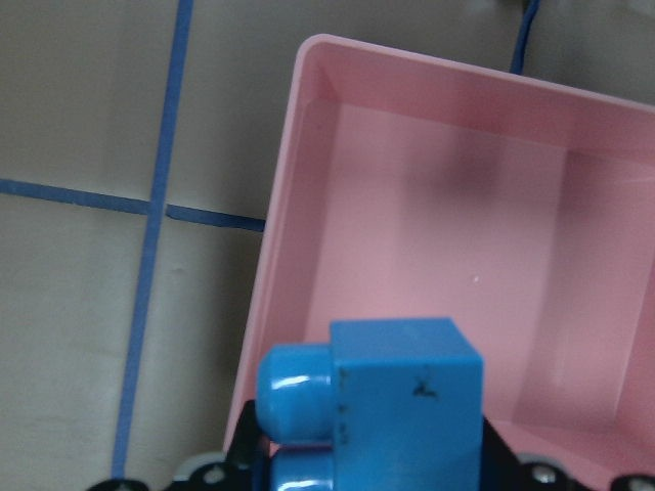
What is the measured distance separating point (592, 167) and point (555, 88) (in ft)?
0.46

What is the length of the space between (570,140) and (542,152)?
2.3 centimetres

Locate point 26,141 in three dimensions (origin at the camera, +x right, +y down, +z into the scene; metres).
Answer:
(-0.211, -0.073, 0.328)

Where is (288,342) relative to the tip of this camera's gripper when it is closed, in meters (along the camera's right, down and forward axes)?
(-0.044, 0.013, 0.192)

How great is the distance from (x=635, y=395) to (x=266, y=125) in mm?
359

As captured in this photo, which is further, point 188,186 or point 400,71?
point 188,186

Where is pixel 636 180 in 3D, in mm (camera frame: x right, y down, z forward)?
(242, -53, 374)

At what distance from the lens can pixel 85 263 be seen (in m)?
0.34

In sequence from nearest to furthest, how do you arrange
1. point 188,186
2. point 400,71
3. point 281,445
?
point 281,445 → point 400,71 → point 188,186

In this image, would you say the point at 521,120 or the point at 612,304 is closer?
the point at 521,120

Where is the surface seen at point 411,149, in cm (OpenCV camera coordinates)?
(6.1, -7.3, 35.2)

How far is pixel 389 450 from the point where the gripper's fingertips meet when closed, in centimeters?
4.2

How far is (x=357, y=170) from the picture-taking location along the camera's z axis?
34.9 centimetres

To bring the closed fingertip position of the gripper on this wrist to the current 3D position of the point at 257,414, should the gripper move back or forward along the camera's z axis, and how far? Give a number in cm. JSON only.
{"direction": "back", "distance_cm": 2.7}

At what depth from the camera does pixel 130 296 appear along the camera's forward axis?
0.35 metres

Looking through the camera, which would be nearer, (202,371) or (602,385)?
(202,371)

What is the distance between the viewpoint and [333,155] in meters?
0.35

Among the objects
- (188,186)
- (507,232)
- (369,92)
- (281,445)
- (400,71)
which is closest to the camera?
(281,445)

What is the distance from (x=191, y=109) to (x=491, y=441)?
11.60 inches

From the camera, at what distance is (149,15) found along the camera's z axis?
0.33 m

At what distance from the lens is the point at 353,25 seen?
1.125 ft

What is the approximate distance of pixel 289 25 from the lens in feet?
1.11

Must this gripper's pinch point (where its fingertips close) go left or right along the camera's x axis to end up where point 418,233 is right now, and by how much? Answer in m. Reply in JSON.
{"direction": "right", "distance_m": 0.054}

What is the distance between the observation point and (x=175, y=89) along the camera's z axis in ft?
1.10

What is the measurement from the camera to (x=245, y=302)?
0.35m

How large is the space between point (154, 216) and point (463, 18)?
26.9 centimetres

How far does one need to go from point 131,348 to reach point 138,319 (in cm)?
2.2
